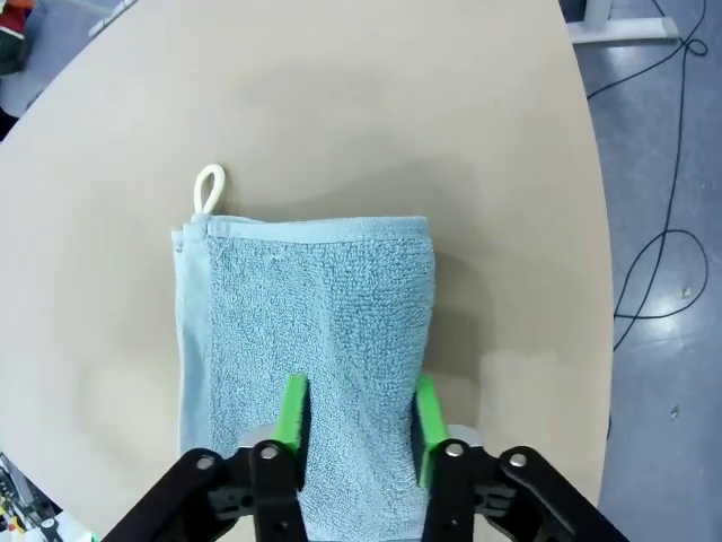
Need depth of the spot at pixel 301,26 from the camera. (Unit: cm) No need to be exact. Depth: 19 centimetres.
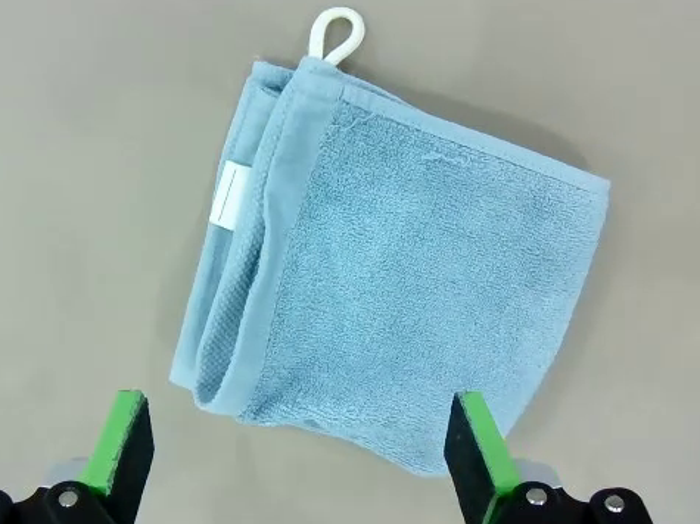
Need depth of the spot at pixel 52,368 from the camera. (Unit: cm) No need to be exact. Depth: 30 centimetres.
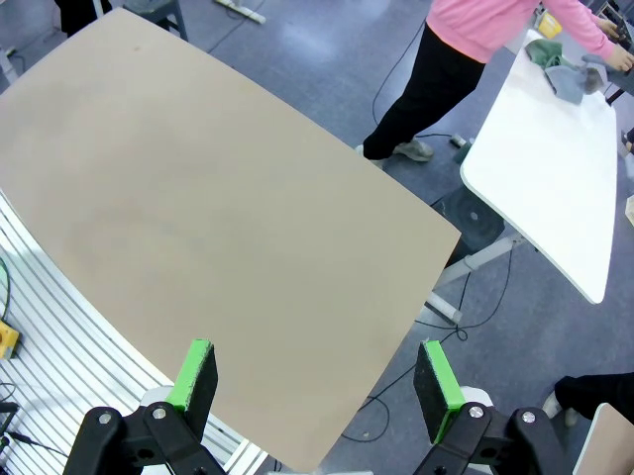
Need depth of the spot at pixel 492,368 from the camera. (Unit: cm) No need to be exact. Depth: 162 centimetres.
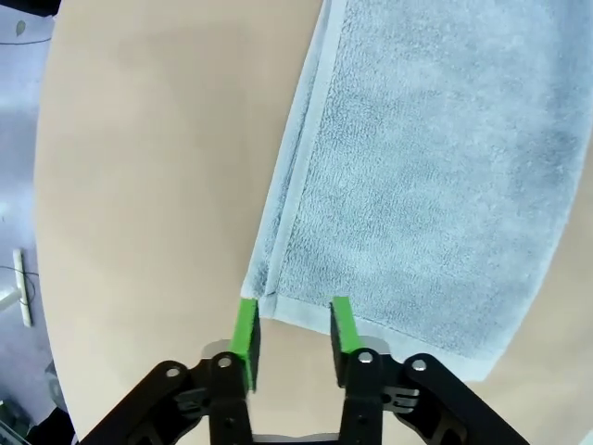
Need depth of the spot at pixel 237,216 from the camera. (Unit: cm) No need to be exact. Depth: 19 centimetres.
